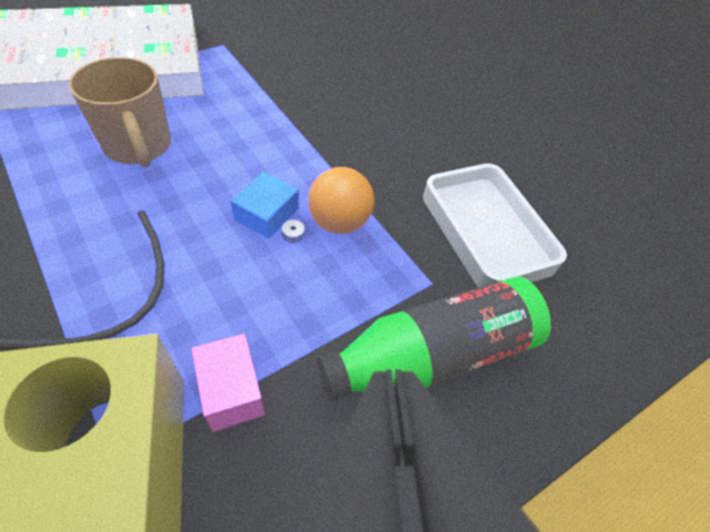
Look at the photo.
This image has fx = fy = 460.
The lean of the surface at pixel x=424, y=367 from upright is 40 degrees.
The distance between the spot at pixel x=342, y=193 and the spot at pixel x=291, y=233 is 6.0 centimeters.
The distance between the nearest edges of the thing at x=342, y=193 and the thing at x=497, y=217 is 6.1 centimeters.
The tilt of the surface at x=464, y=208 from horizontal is 0 degrees.
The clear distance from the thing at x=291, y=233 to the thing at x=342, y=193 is 1.0 centimeters.
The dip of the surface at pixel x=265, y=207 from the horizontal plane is 0 degrees.
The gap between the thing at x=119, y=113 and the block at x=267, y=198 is 8.2 centimeters.
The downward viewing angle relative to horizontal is 54 degrees.
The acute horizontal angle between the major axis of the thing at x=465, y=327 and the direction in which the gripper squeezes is 22 degrees.
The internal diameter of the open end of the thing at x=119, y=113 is 6.7 centimeters.
